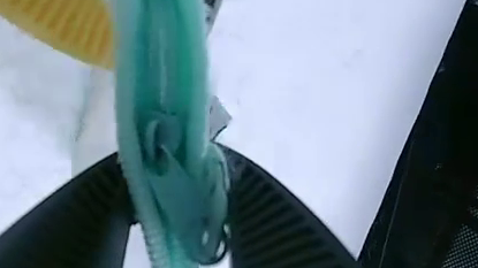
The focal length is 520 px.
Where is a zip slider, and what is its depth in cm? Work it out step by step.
Pixel: (190, 199)
Endpoints: (153, 194), (227, 179)
Size in pixels = sqrt((227 - 153)**2 + (194 - 179)**2) = 76 px
Actual size ~ 1.8 cm
Distance from the camera = focal length * actual size / size in pixels = 520 * 1.8 / 76 = 12.3 cm
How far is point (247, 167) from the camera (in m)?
0.126
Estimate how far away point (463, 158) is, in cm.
66.0
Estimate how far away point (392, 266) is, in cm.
69.3
